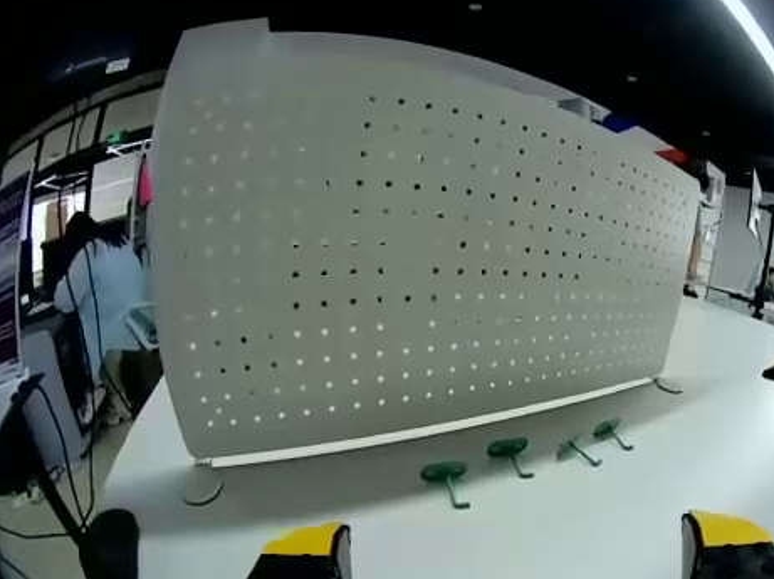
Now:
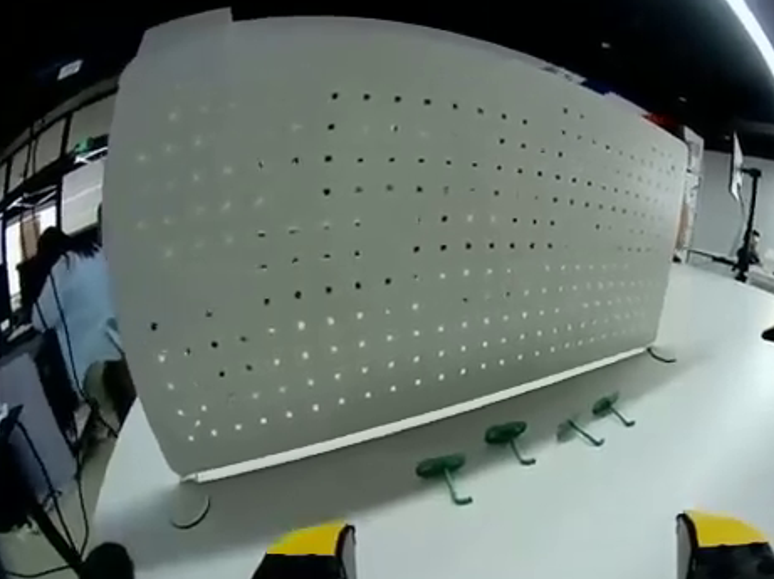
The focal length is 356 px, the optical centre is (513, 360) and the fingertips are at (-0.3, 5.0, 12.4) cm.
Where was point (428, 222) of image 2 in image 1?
[448, 246]
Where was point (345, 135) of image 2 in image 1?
[374, 159]
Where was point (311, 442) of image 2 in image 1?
[324, 441]
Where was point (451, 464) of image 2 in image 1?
[452, 471]
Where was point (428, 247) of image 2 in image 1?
[447, 270]
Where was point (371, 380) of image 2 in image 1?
[386, 388]
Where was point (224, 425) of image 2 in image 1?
[243, 415]
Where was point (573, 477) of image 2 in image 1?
[572, 493]
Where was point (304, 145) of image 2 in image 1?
[337, 165]
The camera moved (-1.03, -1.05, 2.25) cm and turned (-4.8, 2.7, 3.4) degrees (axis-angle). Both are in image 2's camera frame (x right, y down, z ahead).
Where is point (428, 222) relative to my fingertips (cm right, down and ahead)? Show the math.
In image 1: (448, 246)
Lens distortion: small
With the camera's turn undone = (448, 246) rotated by (4.8, -2.7, -3.4) degrees = (420, 216)
Parallax in x = 420 - 428 = -8 px, too small to triangulate
Estimated depth ≈ 28.1 cm
Right of the camera ≈ -7.2 cm
Down from the camera ≈ -11.7 cm
Offset = (right, down, depth) - fingertips = (-7.2, -11.7, 28.1) - (-0.3, 5.0, 12.4) = (-6.9, -16.7, 15.7) cm
Between the fingers? no
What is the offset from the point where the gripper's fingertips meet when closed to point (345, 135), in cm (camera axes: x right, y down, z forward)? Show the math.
In image 1: (374, 159)
Lens distortion: too large to triangulate
Estimated depth ≈ 20.5 cm
Right of the camera ≈ -12.6 cm
Down from the camera ≈ -16.9 cm
Offset = (right, down, depth) - fingertips = (-12.6, -16.9, 20.5) - (-0.3, 5.0, 12.4) = (-12.3, -21.9, 8.1) cm
Between the fingers? no
